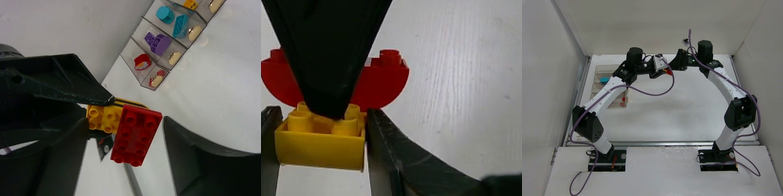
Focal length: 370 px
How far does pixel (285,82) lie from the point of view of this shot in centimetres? 15.5
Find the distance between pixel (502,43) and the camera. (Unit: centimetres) 44.4
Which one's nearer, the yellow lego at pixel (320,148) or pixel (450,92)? yellow lego at pixel (320,148)
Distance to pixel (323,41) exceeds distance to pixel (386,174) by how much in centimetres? 3.3
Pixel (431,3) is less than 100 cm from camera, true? Yes.
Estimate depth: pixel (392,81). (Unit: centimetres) 15.6
